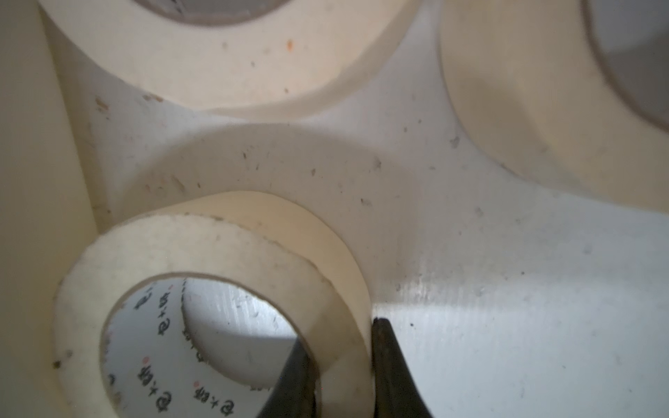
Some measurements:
Question: what depth is point (x=136, y=154) at
A) 0.07 m B) 0.10 m
Answer: B) 0.10 m

Question: what depth is point (x=170, y=311) at
A) 0.10 m B) 0.22 m C) 0.02 m D) 0.05 m
Answer: A) 0.10 m

Question: what depth is point (x=171, y=331) at
A) 0.11 m B) 0.06 m
Answer: A) 0.11 m

Question: what depth is point (x=100, y=93) at
A) 0.02 m B) 0.05 m C) 0.09 m D) 0.01 m
Answer: C) 0.09 m

Question: what depth is point (x=63, y=198) at
A) 0.09 m B) 0.16 m C) 0.30 m D) 0.05 m
Answer: A) 0.09 m

